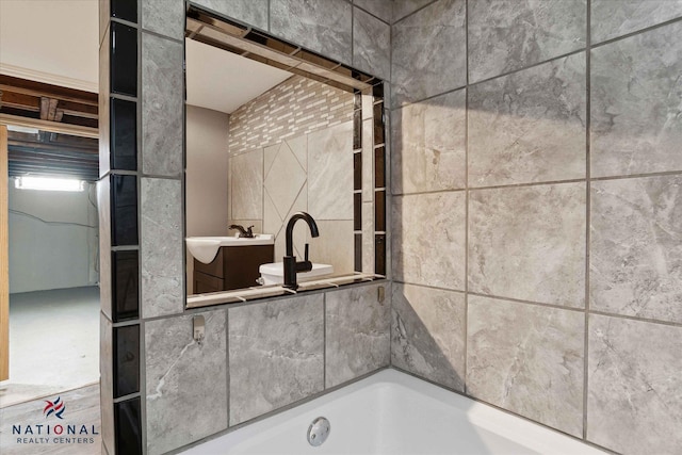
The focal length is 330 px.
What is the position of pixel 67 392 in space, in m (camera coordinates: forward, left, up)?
(2.04, 1.70, -1.03)

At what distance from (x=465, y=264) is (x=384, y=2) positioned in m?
1.17

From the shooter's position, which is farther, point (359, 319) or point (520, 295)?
point (359, 319)

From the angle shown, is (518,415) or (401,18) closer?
(518,415)

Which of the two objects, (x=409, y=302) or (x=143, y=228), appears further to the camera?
(x=409, y=302)

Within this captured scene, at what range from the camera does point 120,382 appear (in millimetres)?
811

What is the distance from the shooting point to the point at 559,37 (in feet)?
3.16

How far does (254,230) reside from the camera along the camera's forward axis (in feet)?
7.00

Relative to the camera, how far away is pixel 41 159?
457 cm

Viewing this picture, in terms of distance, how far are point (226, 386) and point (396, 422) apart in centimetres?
67

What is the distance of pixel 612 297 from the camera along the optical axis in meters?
0.87

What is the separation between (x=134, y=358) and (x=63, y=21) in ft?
6.82

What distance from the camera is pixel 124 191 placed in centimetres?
82

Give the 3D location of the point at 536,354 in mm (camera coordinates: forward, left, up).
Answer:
(1016, -603, -391)

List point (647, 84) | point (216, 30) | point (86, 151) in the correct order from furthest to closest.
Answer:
1. point (86, 151)
2. point (216, 30)
3. point (647, 84)

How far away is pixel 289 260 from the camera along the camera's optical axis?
1230 millimetres

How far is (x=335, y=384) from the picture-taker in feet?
4.12

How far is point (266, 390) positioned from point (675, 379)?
1.10 metres

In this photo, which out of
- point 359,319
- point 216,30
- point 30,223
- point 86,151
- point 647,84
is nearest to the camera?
point 647,84

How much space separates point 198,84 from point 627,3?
201 cm

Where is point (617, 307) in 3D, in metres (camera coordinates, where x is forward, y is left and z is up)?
(0.86, -0.73, -0.21)

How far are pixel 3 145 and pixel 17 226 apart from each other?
16.2 ft

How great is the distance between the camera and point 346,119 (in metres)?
1.63
